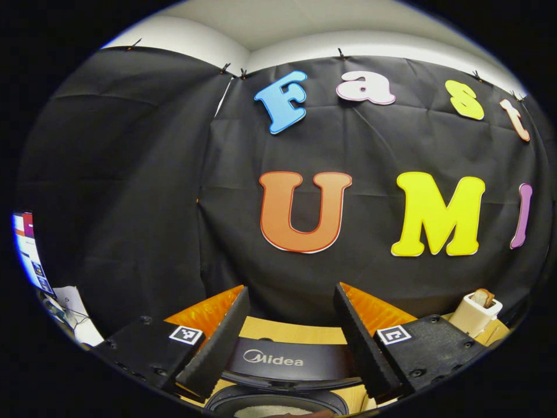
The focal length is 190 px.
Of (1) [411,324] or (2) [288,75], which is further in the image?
(2) [288,75]

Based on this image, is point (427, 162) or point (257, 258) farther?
point (257, 258)

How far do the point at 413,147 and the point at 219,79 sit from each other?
95.0 centimetres

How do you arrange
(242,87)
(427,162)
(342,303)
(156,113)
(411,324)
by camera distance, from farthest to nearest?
(242,87), (156,113), (427,162), (342,303), (411,324)

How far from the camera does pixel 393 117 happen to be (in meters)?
0.44

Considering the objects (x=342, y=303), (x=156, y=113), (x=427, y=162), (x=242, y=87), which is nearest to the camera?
(x=342, y=303)

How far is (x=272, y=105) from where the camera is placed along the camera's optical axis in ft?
2.11

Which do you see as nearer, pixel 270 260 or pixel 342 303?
pixel 342 303

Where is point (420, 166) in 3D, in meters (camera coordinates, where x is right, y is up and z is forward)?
(0.408, 0.145, 0.407)

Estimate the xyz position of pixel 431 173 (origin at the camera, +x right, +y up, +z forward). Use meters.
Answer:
(0.439, 0.120, 0.390)

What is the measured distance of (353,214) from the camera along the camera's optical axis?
498mm

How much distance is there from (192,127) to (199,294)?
2.642 feet

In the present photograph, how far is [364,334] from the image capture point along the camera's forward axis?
0.07m

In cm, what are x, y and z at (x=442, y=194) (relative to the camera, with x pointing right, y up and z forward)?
(47.0, 5.0, 37.3)

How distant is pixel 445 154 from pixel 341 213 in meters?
0.41

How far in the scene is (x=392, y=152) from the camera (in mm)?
448

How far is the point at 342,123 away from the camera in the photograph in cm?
52.6

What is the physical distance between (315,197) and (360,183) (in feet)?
0.47

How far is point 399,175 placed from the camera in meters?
0.44

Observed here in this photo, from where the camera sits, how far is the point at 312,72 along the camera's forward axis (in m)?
0.57

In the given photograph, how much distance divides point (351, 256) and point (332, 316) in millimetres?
262

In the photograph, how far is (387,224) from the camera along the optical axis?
1.492ft

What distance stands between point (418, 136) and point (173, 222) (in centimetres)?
91.2
